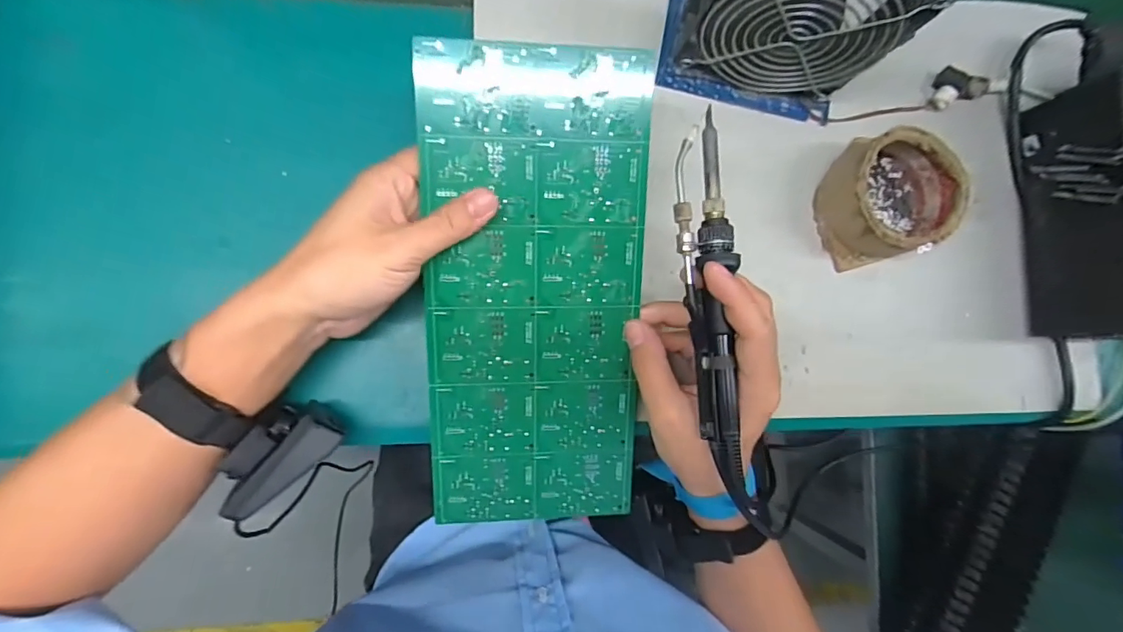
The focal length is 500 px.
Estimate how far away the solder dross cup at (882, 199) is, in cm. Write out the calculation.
Edges: (812, 216), (965, 170)
Physical span ≈ 11.5 cm
Span in the image = √((965 - 812)² + (216 - 170)²) = 160 px
Depth = focal length · physical span / span in the image = 500 · 11.5 / 160 = 35.9 cm
